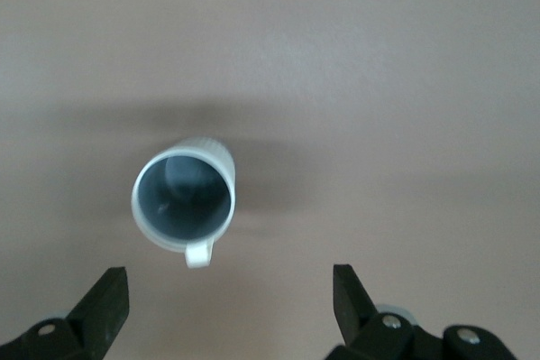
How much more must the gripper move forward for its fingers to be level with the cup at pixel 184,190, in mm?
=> 210 millimeters
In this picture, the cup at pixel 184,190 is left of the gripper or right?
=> left
